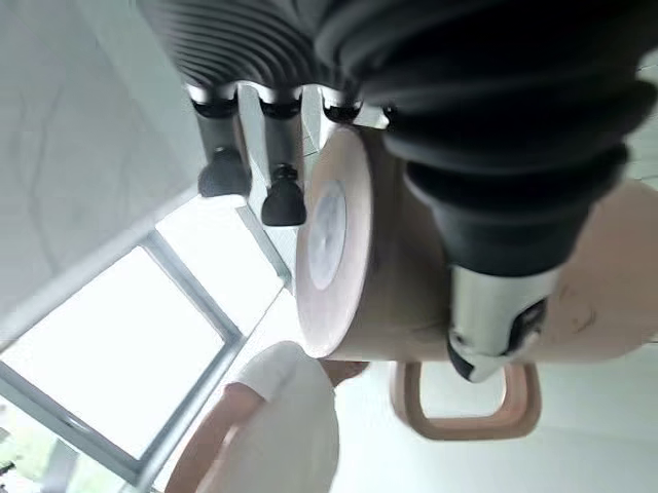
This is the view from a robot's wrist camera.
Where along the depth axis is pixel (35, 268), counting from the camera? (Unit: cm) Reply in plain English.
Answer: From the lens, pixel (35, 268) is about 168.3 centimeters away.
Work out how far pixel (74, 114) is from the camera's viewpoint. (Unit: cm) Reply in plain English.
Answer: Looking through the camera, pixel (74, 114) is about 173.8 centimeters away.
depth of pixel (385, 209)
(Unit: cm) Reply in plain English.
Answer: The depth of pixel (385, 209) is 8.5 centimeters.
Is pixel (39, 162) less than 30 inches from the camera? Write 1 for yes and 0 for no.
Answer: 0
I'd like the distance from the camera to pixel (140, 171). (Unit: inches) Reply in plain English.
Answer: The distance between the lens and pixel (140, 171) is 78.5 inches.
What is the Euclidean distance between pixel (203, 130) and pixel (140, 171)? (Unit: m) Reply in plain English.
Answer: In the real scene, pixel (203, 130) and pixel (140, 171) are separated by 2.278 meters, point to point.
